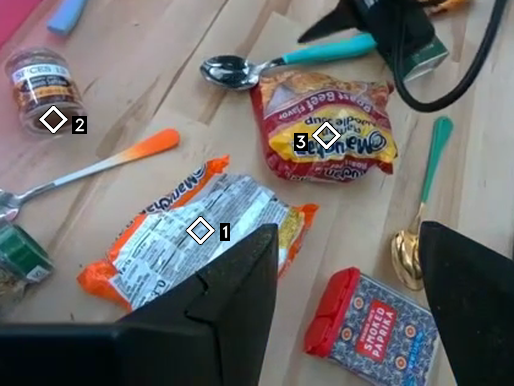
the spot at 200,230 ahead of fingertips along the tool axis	0.143 m
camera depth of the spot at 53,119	0.281 m
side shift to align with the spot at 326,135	left by 0.001 m
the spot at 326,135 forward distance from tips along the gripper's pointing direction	0.221 m
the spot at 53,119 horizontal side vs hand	left
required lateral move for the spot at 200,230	left
